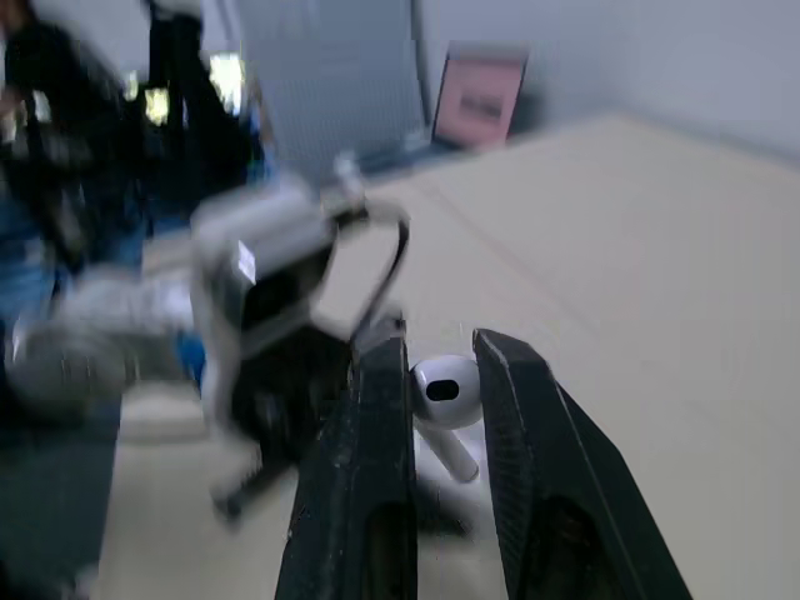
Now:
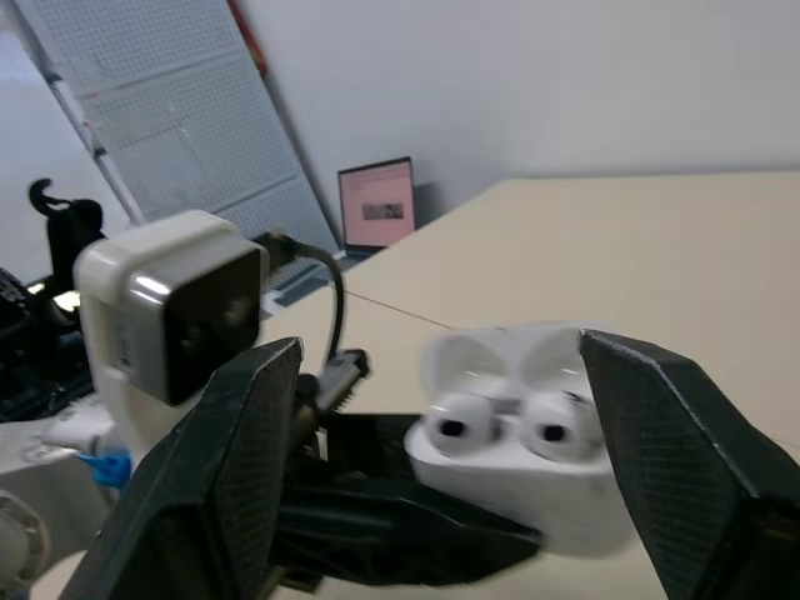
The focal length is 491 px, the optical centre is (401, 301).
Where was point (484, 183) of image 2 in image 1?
[594, 107]
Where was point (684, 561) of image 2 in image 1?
on the gripper
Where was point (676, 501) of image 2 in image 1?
on the gripper
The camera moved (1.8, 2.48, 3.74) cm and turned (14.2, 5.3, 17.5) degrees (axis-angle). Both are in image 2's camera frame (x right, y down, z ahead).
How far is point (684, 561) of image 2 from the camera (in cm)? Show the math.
Same point in image 1: it moves with the camera, so can't triangulate
Depth ≈ 6.7 cm
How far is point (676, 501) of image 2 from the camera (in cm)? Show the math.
Same point in image 1: it moves with the camera, so can't triangulate
Depth ≈ 6.8 cm
